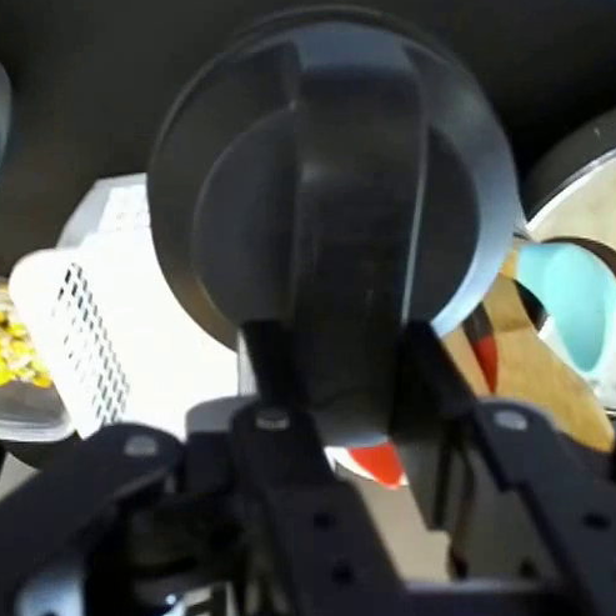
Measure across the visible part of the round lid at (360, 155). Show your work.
Physical span ≈ 6.6 cm
Edges: (225, 340), (438, 49)
Apparent span = √((438 - 225)² + (340 - 49)²) = 361 px
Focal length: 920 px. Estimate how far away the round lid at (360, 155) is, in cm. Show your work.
Distance from the camera = focal length · physical span / apparent span = 920 · 6.6 / 361 = 16.8 cm
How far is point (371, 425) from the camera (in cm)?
16.5
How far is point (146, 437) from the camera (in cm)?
12.3
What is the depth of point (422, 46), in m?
0.16
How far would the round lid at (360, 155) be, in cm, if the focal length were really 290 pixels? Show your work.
Distance from the camera = focal length · physical span / apparent span = 290 · 6.6 / 361 = 5.3 cm
